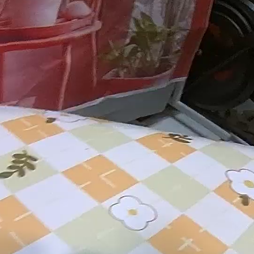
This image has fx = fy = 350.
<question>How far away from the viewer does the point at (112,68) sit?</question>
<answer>I'd say 105.0 cm.</answer>
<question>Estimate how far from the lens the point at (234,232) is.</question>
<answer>I'd estimate 31.8 cm.</answer>
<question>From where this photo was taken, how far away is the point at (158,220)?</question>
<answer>It's about 31.2 cm away.</answer>
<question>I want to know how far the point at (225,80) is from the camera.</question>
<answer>The camera is 138.2 cm from the point at (225,80).</answer>
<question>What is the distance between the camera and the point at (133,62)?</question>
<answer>Depth: 111.1 cm.</answer>
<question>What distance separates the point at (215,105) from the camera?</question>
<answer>145.2 cm.</answer>
